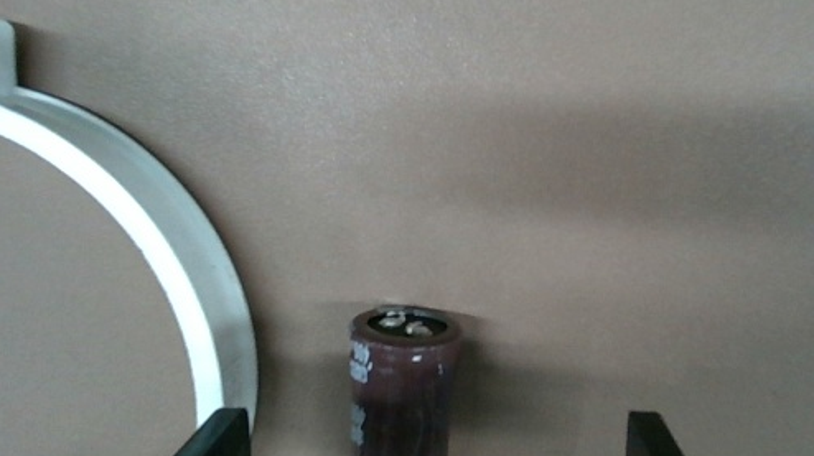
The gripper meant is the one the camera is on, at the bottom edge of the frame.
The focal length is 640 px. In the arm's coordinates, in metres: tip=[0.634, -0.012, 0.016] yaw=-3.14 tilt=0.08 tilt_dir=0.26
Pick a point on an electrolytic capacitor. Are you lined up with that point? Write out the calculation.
Electrolytic capacitor: at (402, 437)
Going straight down, the gripper lands at: (438, 445)
Offset right in the image ≈ -0.008 m
Offset up in the image ≈ 0.004 m
Image right, in the arm's axes = (cos(yaw), sin(yaw)) = (cos(-3.14), sin(-3.14)) = (-1.000, -0.002)
Image up, in the arm's axes = (-sin(yaw), cos(yaw)) = (0.002, -1.000)
Move = offset right × image right + offset up × image up = -0.008 × (-1.000, -0.002) + 0.004 × (0.002, -1.000) = (0.008, -0.004) m
Target = tip + move = (0.634, -0.012) + (0.008, -0.004) = (0.642, -0.016) m
Length of the move = √(0.008² + (-0.004)²) = 0.009 m
Lined up (within 0.02 m)? 0.009 < 0.02, so yes
